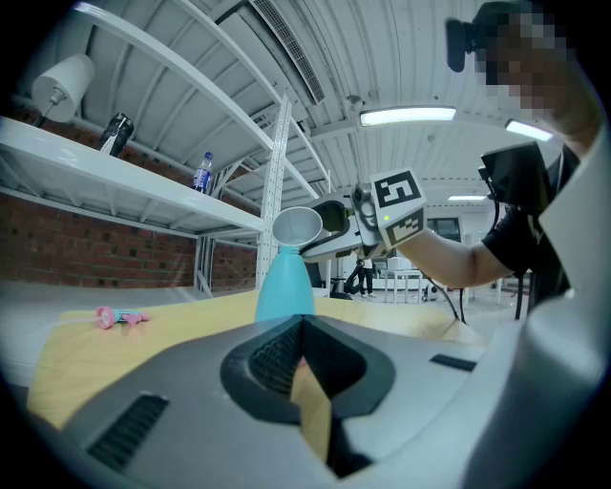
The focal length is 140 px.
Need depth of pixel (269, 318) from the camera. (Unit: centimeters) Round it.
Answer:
About 14 cm.
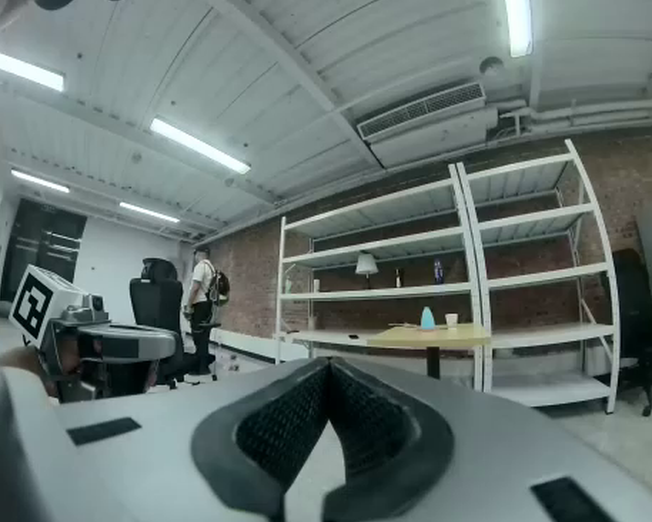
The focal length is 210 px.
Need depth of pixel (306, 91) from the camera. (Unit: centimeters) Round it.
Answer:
About 174 cm.
